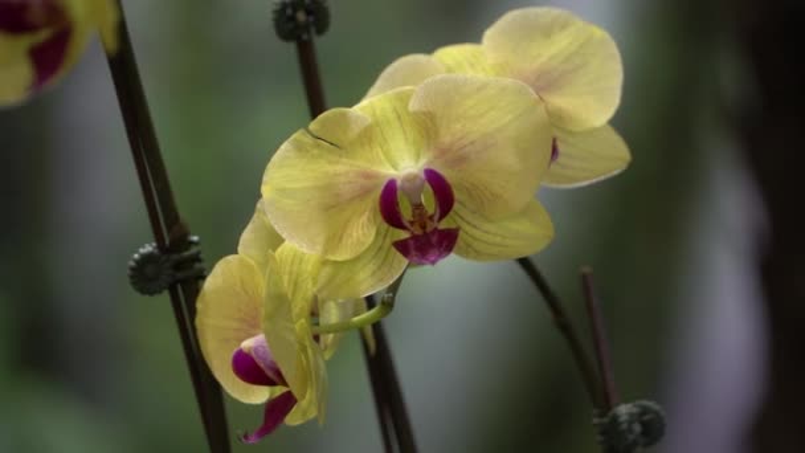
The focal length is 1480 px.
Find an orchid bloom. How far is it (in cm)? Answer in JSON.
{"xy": [413, 182], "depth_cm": 45.1}
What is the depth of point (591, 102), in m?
0.486
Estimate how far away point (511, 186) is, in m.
0.441
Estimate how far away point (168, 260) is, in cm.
44.1
